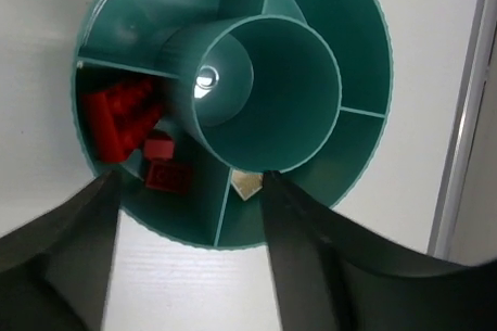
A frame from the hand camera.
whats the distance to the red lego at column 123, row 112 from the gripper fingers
5.4 cm
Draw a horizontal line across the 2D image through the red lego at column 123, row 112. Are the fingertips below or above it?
below
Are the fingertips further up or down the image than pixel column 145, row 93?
down
